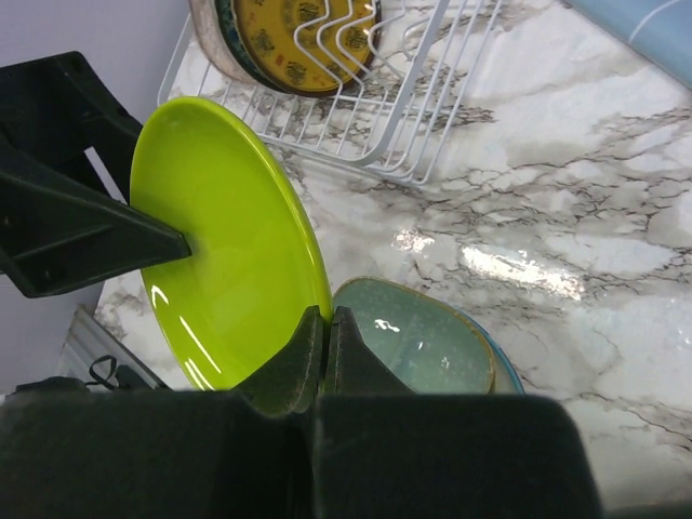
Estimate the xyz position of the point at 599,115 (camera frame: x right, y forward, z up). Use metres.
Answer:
(0.180, 0.302, 0.105)

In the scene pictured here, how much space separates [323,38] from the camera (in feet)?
1.352

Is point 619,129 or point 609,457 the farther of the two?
point 619,129

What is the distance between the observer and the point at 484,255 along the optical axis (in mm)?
331

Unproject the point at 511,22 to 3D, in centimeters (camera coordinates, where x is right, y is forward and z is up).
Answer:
(13.8, 35.5, 20.3)

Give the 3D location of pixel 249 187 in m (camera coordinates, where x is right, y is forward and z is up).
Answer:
(-0.040, 0.170, 0.030)

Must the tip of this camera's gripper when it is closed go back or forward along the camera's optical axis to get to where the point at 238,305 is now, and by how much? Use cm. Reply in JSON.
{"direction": "forward", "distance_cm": 5.1}

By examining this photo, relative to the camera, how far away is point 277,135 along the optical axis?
1.645ft

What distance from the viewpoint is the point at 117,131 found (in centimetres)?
23.8

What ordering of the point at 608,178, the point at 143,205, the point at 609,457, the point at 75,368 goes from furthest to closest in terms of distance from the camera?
the point at 75,368 > the point at 608,178 > the point at 609,457 > the point at 143,205

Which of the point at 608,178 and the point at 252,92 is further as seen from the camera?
the point at 252,92

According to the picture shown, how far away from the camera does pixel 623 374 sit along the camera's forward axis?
0.872 ft

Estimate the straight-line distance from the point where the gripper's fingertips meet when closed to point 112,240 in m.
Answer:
0.122

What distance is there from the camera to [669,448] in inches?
9.70

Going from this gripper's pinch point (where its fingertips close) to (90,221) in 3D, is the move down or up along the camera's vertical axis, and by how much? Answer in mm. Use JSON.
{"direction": "up", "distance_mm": 38}

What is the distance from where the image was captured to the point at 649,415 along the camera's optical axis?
25.4 cm

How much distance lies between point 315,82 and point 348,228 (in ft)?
0.487

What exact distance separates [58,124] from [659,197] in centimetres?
36.6

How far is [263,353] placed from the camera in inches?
7.58

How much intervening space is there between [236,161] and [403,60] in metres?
0.310

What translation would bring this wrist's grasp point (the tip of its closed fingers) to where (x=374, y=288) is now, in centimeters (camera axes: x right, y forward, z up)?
(2.5, 16.5, 0.0)

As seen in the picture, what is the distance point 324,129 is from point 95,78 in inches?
9.64

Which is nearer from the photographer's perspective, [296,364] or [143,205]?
[296,364]

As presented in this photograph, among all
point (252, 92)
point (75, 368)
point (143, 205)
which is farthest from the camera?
point (75, 368)

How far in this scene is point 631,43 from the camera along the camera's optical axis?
0.291 m

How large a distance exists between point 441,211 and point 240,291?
0.709ft
